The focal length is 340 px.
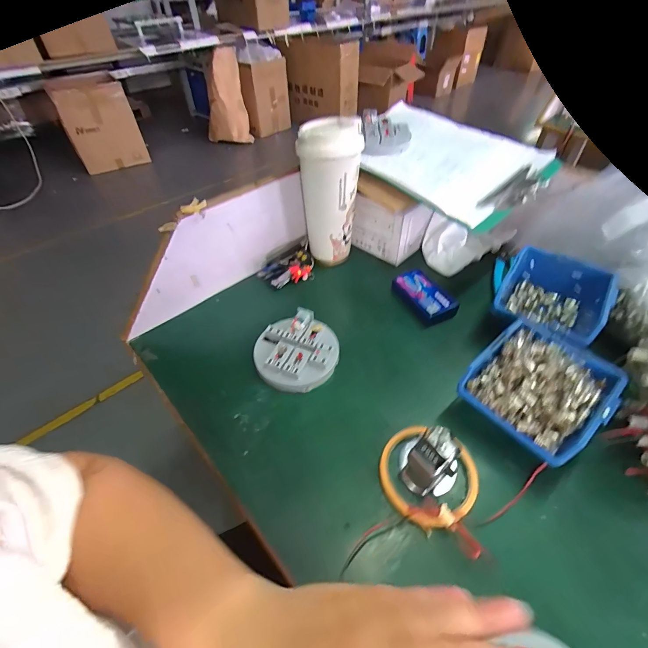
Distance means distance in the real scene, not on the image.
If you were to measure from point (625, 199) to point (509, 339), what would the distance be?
0.26 metres

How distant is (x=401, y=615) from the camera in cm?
18.2

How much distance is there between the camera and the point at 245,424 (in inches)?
14.75

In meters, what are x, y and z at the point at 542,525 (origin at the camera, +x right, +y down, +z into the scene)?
(0.196, 0.180, 0.306)

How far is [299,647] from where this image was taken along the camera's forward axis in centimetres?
18.0

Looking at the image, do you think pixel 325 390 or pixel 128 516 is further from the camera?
pixel 325 390

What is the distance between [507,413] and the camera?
327mm

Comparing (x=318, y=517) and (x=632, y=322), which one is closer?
(x=318, y=517)

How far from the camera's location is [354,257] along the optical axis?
571 mm

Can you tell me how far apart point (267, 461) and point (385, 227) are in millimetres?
374

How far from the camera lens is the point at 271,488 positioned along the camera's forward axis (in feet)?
1.11

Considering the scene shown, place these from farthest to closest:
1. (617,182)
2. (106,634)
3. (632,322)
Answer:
(617,182) → (632,322) → (106,634)

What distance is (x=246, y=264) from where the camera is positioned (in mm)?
534

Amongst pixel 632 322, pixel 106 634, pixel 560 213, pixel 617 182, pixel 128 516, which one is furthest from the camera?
pixel 560 213

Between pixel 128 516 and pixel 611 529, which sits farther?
pixel 611 529

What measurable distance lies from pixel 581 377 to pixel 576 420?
0.153 feet

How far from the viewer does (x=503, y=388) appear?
1.109ft

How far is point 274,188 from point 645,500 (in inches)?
21.14

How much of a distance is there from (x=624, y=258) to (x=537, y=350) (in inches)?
8.16

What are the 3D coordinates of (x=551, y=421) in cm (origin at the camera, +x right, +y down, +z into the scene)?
(21.1, 9.1, 31.6)

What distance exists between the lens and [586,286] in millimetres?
450

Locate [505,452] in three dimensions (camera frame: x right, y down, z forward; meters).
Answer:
(0.187, 0.132, 0.353)

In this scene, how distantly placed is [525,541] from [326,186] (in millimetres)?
447
